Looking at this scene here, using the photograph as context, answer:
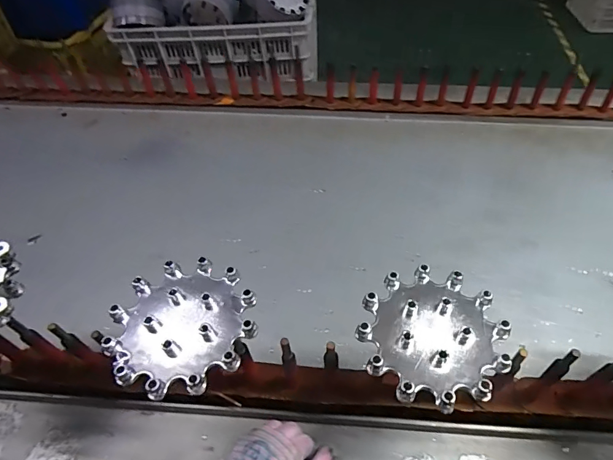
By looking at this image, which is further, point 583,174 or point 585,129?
point 585,129

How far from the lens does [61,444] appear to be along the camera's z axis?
55.9 cm

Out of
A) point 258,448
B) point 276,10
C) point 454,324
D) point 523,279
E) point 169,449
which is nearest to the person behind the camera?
point 454,324

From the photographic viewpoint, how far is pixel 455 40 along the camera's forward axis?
96.40 inches

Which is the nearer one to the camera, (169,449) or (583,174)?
(169,449)

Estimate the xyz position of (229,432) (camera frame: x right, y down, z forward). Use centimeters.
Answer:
(-9.6, 25.8, 53.5)

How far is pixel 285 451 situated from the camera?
0.46 m

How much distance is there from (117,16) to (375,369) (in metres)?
1.45

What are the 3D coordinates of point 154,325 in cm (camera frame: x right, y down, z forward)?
(-15.2, 9.7, 43.0)

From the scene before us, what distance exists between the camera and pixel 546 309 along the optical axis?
2.009 ft

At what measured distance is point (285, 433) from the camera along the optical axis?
1.587 ft

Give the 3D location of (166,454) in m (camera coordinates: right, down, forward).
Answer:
(-0.173, 0.280, 0.530)

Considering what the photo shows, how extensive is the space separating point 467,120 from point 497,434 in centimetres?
66.7

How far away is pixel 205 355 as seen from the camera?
415mm

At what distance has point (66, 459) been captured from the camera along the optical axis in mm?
543

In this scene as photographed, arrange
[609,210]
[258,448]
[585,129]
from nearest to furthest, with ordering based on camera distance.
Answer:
[258,448]
[609,210]
[585,129]

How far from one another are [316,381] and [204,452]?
0.551 feet

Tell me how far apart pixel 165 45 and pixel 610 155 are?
4.416ft

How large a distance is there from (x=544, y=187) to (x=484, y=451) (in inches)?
20.35

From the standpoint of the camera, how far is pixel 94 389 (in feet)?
1.87

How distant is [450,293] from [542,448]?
0.25m

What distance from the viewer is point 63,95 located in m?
1.06

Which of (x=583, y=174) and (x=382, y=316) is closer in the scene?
(x=382, y=316)
